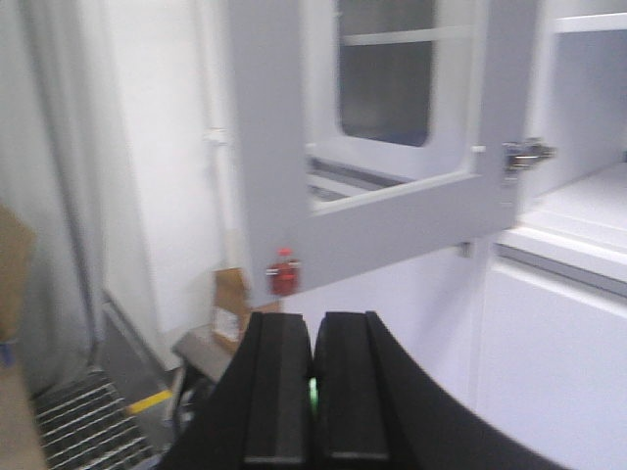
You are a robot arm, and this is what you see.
The depth at the spot at <560, 59> is 70.9 cm.
The distance separating the spot at <532, 17> and the spot at <148, 244> is roughly 130.5 cm.
For the spot at <238, 404> versus the spot at <148, 244>, the deeper object is the spot at <148, 244>.
